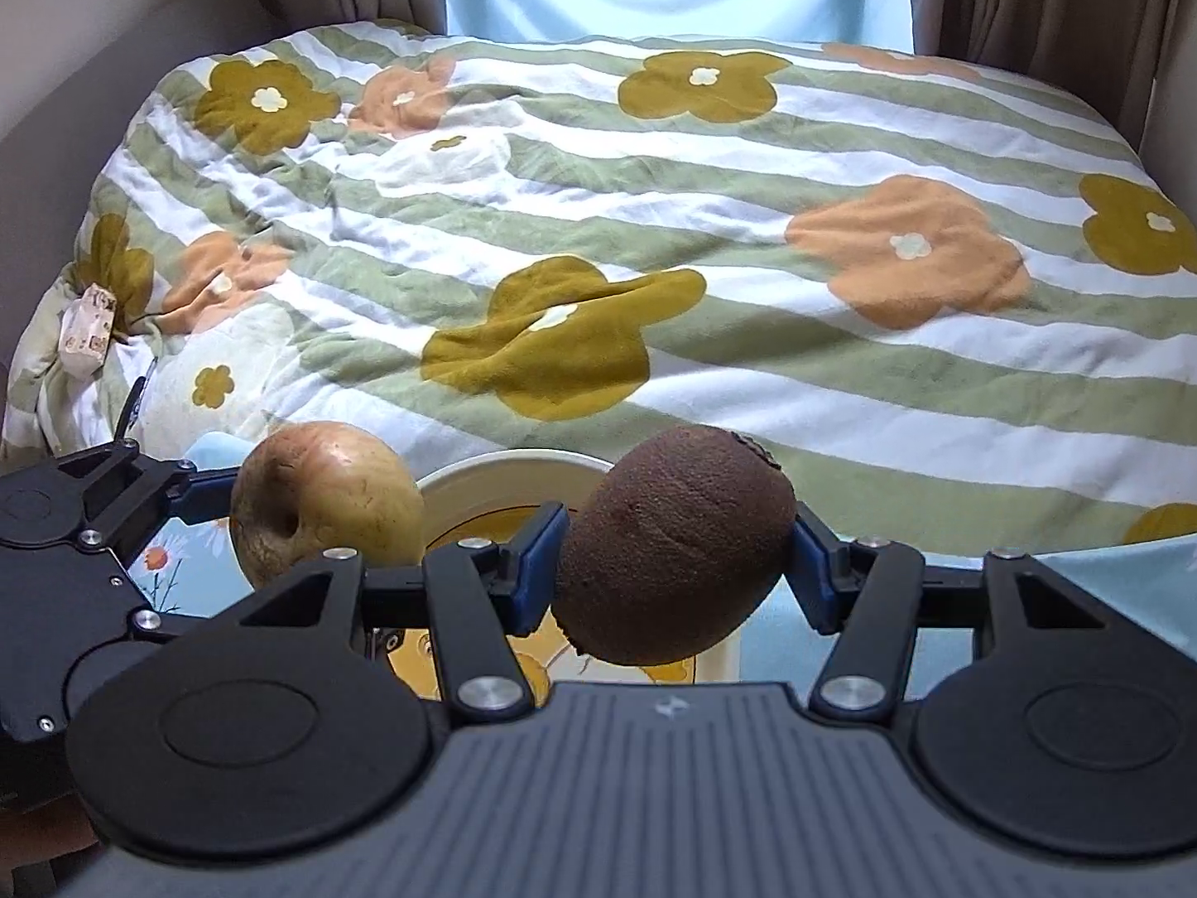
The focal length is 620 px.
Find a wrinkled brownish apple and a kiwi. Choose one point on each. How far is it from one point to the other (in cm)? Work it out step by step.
Wrinkled brownish apple: pixel (314, 488), depth ≈ 16.2 cm
Kiwi: pixel (677, 544), depth ≈ 11.3 cm
Difference across the image ≈ 10.8 cm
Depth difference = 16.2 − 11.3 = 4.9 cm
Total distance = √(difference across the image² + depth difference²) = √(10.8² + 4.9²) = 11.9 cm
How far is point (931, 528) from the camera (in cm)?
46.5
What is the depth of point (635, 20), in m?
1.290
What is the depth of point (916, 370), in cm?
56.5
